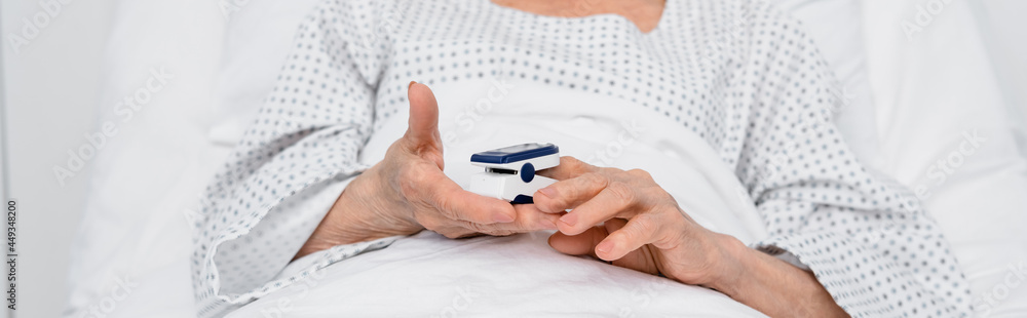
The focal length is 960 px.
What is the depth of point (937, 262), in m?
0.829
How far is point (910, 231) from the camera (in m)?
0.847
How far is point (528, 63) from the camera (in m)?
0.882
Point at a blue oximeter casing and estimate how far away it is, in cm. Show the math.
Position in the image: (514, 171)
Endpoints: (470, 183), (559, 158)
Size in pixels = √((559 − 470)² + (183 − 158)²) = 92 px
True size ≈ 5.8 cm
Depth = focal length × true size ÷ size in pixels = 960 × 5.8 ÷ 92 = 60.5 cm
